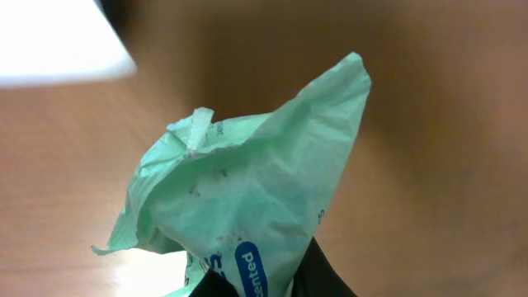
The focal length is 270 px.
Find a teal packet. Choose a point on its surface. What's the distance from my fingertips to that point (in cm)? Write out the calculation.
Where the fingertips would meet: pixel (261, 245), depth ≈ 9.5 cm
Teal packet: pixel (233, 182), depth ≈ 7.4 cm
Forward = object depth - fingertip depth = 7.4 - 9.5 = -2.1 cm
Right of the fingertips ≈ -0.7 cm
Down from the fingertips ≈ -2.5 cm
Total distance = sqrt(forward^2 + right^2 + down^2) = sqrt((-2.1)^2 + (-0.7)^2 + (-2.5)^2) = 3.3 cm
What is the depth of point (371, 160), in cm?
17.5
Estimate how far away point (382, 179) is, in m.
0.178
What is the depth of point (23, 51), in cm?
13.3
